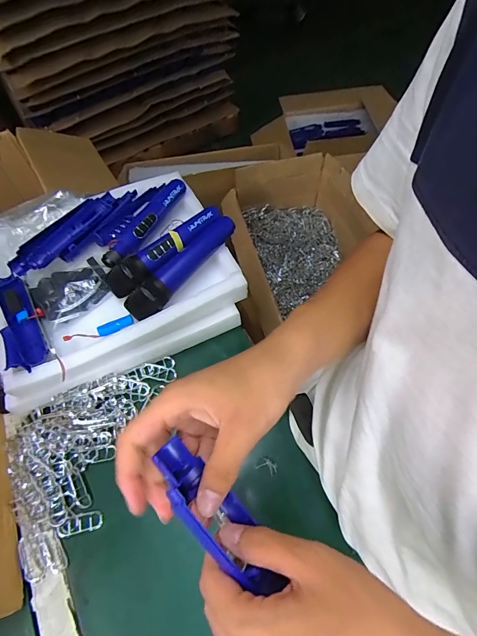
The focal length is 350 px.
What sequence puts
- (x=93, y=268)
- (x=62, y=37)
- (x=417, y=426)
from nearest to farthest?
(x=417, y=426)
(x=93, y=268)
(x=62, y=37)

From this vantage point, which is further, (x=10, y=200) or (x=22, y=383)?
(x=10, y=200)

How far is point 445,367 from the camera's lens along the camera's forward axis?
21.0 cm

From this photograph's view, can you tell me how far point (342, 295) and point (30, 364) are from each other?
15.80 inches

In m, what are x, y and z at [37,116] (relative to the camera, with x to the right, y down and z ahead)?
(-1.000, -1.005, 1.734)

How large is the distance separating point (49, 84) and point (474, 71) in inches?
80.91

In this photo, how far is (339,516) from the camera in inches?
13.11

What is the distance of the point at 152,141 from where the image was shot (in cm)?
197.9

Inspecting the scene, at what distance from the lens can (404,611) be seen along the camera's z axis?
0.172 meters

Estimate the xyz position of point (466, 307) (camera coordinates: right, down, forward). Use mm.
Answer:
(122, -6, 187)

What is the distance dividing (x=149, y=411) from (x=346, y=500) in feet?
0.669

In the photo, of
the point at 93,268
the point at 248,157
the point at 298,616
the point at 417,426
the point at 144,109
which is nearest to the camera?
the point at 298,616

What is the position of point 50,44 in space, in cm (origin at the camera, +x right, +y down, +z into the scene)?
(-85.4, -124.3, 157.9)

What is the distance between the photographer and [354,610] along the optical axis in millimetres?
169

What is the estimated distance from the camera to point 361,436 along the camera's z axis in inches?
11.29

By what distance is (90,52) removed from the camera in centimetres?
158.1

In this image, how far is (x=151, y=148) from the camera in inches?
79.11

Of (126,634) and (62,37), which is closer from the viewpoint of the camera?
(126,634)

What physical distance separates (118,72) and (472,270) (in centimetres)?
197.1

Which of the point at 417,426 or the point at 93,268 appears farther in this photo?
the point at 93,268

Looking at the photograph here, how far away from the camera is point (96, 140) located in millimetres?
1853

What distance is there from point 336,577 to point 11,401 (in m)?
0.473

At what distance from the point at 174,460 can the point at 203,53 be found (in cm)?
211.3
